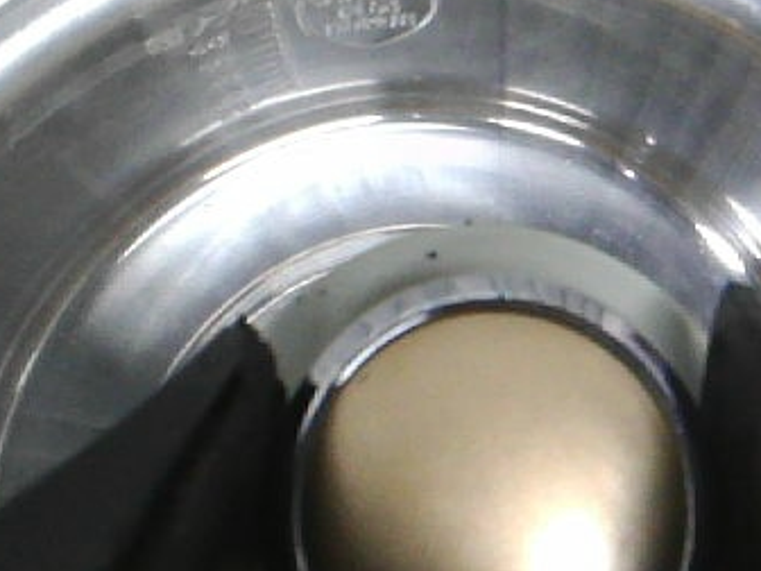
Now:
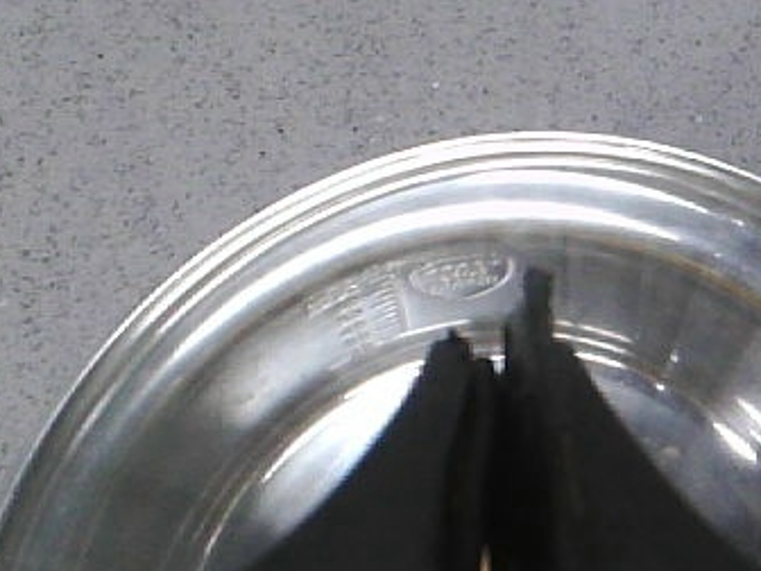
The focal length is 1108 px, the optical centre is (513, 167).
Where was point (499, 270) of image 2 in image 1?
[418, 5]
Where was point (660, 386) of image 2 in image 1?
[629, 173]
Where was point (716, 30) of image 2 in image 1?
out of view
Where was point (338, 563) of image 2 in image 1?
on the gripper
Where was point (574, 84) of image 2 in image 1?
out of view
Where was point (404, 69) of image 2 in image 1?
out of view
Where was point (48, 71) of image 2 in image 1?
out of view
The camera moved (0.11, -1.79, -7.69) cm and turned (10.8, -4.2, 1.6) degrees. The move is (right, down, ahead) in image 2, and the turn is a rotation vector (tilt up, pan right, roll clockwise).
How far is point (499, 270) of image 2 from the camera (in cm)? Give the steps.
In image 1: (418, 5)
Lens distortion: small
With the camera's turn undone = (418, 5) rotated by (-10.8, 4.2, -1.6) degrees = (499, 217)
Parallax in y = 217 − 270 = -53 px
Pixels from centre = 217 − 167 = 50 px
Depth = (focal length × move down − pixels from centre × move ahead) ÷ parallax = (1108 × (-1.79) − 50 × (-7.69)) ÷ (-53) = (-1983.32 − (-384.5)) ÷ (-53) = -1598.82 ÷ (-53) = 30.2 cm
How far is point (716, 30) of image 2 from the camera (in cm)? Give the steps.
In image 1: out of view, so can't triangulate
Depth ≈ 47.4 cm
